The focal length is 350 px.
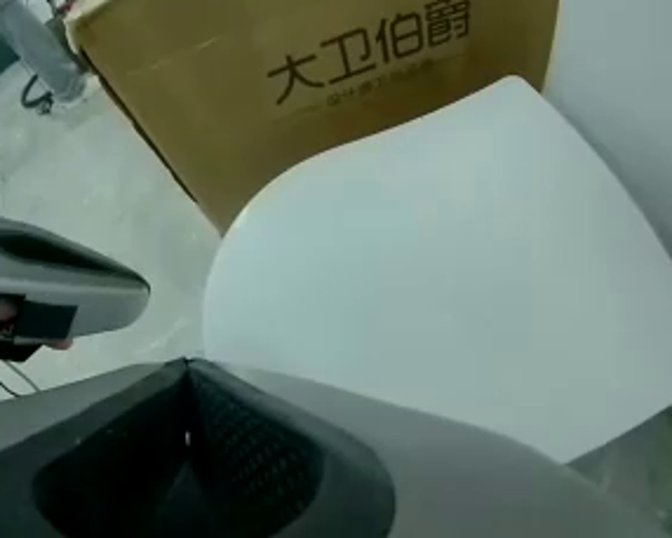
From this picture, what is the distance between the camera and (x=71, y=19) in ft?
0.92

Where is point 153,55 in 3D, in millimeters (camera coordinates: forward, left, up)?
(372, 226, 285)

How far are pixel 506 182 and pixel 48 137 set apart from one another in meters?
1.87

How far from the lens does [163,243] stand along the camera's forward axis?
899 millimetres

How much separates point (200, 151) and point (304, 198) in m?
0.27

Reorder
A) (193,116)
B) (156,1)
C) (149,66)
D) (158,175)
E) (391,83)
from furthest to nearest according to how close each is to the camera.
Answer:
(158,175), (391,83), (193,116), (149,66), (156,1)

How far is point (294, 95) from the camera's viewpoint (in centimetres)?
51.5

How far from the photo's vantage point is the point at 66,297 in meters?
0.12

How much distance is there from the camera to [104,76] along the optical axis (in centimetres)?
36.7

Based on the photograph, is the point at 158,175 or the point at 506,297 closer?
the point at 506,297

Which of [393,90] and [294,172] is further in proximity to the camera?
[393,90]

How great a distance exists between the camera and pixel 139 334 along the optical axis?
782 mm

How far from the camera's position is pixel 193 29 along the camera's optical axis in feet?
1.20

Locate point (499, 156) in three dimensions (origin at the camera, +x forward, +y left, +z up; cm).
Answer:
(36.2, -17.0, 10.5)

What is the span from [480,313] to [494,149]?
16.7cm

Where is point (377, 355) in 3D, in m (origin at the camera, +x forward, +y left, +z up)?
(0.320, -0.036, -0.073)

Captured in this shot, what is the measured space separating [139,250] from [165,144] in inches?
19.80

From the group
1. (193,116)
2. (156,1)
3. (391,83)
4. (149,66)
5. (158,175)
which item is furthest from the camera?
(158,175)

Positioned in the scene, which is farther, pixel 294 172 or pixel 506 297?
pixel 294 172

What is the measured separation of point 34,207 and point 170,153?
104.0cm

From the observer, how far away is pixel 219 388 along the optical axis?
99 millimetres

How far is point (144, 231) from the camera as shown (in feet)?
3.04

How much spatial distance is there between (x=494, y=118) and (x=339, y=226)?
207mm
